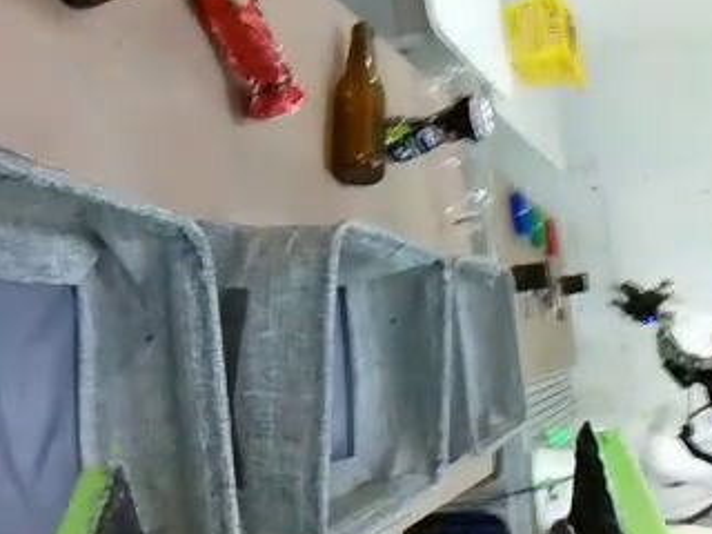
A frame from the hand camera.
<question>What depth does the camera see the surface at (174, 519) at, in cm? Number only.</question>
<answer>43.6</answer>
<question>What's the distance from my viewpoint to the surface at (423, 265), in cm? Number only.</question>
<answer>73.8</answer>
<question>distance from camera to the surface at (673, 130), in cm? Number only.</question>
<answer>360.4</answer>
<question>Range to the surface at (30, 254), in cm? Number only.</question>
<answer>40.2</answer>
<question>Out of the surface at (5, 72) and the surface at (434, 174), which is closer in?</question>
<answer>surface at (5, 72)</answer>
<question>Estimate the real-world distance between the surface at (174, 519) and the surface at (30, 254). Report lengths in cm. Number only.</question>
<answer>16.9</answer>
